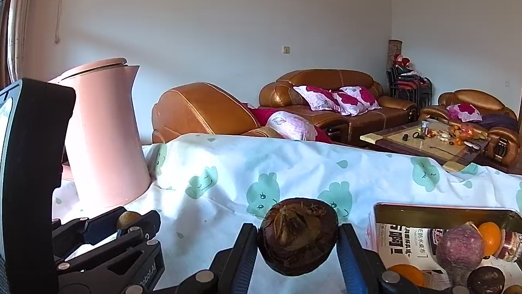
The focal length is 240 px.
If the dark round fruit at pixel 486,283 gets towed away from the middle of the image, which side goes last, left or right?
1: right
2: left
2
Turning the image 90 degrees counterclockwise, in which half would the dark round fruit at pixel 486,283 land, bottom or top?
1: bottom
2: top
2
